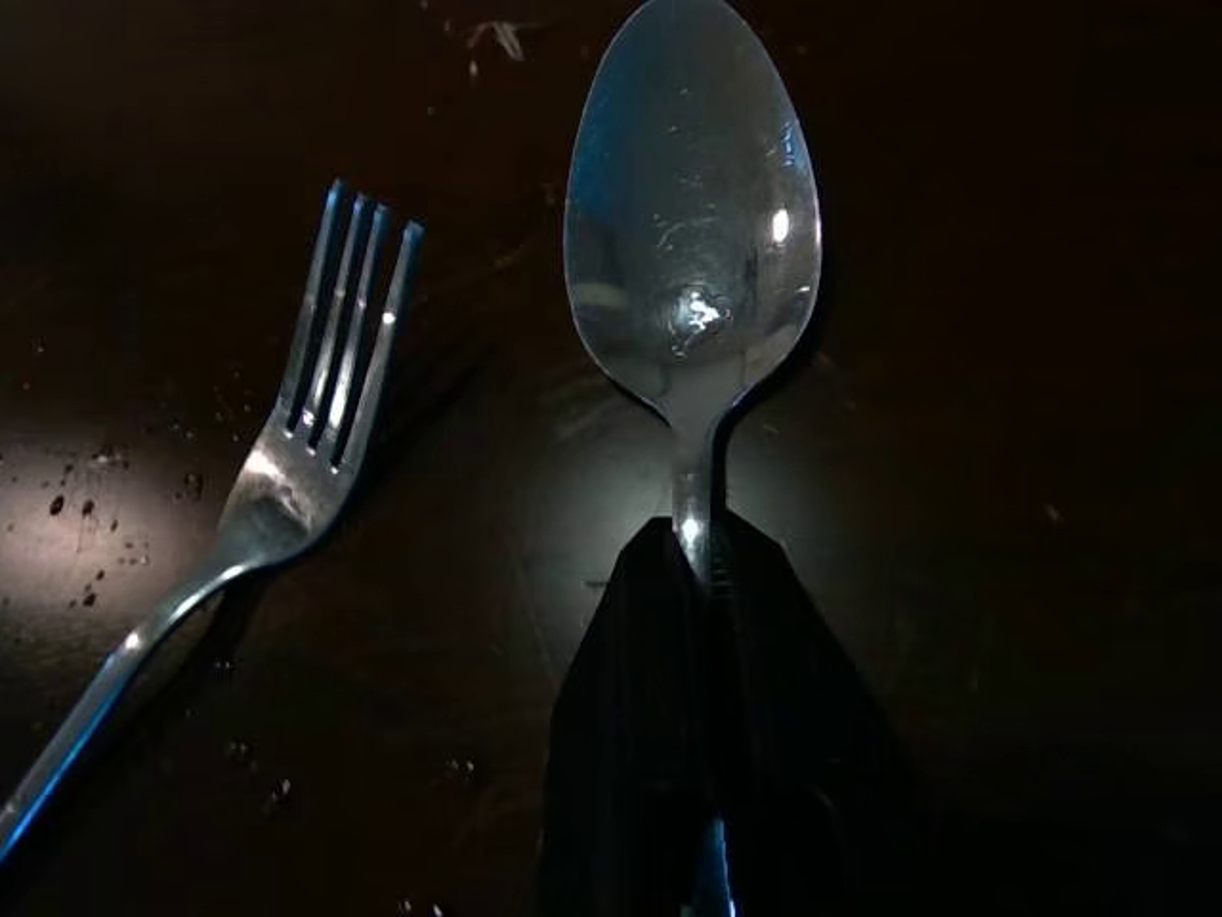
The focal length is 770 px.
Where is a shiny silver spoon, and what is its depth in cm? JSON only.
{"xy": [694, 243], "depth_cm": 11.5}
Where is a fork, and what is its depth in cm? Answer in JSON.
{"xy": [291, 491], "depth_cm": 12.8}
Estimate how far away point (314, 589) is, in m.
0.122
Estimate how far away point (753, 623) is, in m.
0.078
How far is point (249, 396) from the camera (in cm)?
14.3
